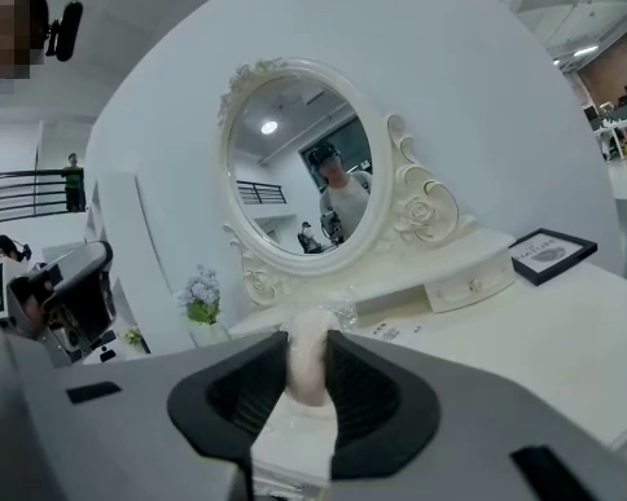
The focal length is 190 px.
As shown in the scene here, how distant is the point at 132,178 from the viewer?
37.22 inches

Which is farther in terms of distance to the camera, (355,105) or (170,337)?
(170,337)

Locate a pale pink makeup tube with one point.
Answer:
(308, 364)

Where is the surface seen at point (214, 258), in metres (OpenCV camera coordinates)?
(-0.403, 0.035, 0.748)

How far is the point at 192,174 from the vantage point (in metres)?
0.71

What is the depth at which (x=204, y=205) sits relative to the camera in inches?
28.07

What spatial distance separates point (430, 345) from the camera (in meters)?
0.28

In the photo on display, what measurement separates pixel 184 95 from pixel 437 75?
3.325 ft

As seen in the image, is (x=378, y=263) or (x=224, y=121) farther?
(x=224, y=121)

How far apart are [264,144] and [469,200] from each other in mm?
601

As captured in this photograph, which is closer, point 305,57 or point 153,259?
point 305,57

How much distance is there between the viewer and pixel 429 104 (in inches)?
14.18

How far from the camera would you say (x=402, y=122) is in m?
0.39

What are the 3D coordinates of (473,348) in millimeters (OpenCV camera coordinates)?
(223, 142, 217)

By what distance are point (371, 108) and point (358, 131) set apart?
67 mm

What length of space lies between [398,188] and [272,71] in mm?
527

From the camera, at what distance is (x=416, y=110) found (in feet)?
1.22

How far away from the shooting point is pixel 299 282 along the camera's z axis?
58.2 centimetres
